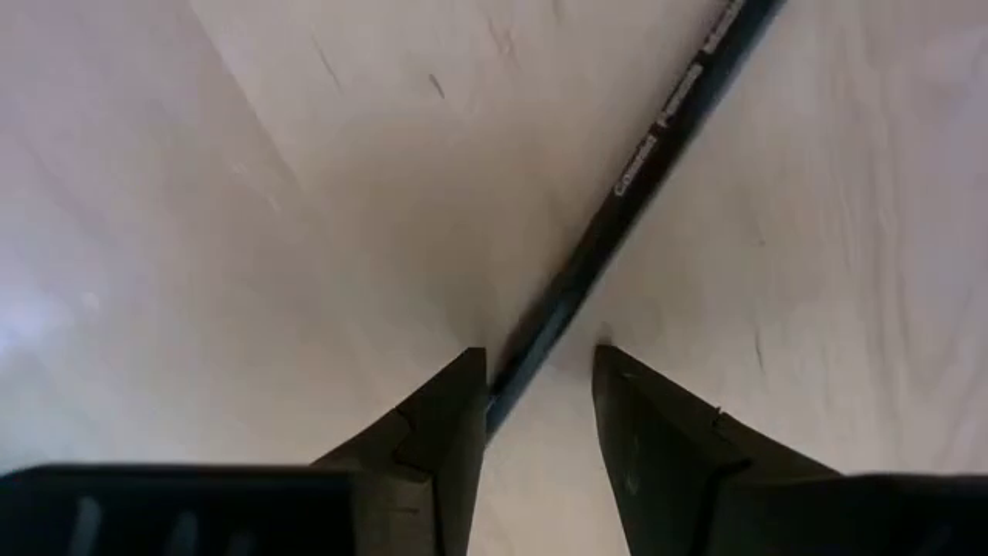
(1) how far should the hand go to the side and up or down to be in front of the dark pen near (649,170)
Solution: right: 0.015 meters, up: 0.044 meters
